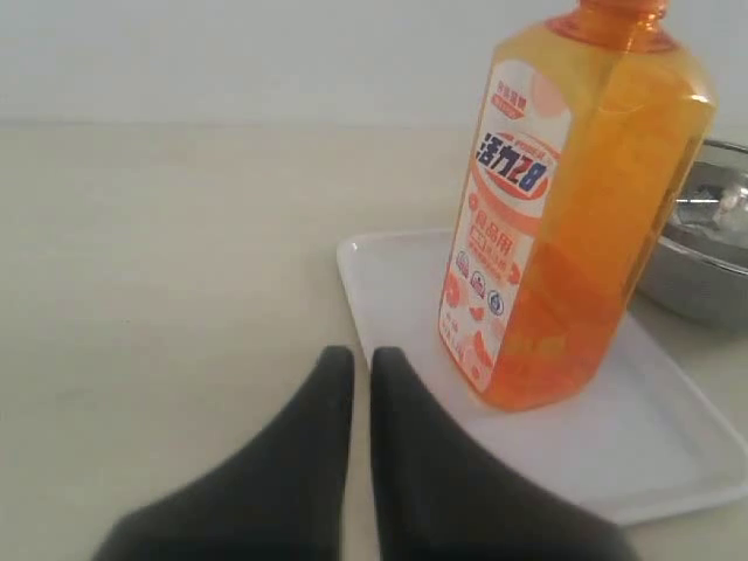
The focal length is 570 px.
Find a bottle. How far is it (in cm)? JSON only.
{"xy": [598, 110], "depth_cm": 23.6}
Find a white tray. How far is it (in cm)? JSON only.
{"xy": [639, 449], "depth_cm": 30.4}
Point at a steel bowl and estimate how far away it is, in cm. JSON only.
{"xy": [694, 275], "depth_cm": 34.7}
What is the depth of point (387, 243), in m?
0.45
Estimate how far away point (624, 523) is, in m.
0.27
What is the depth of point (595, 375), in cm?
34.6
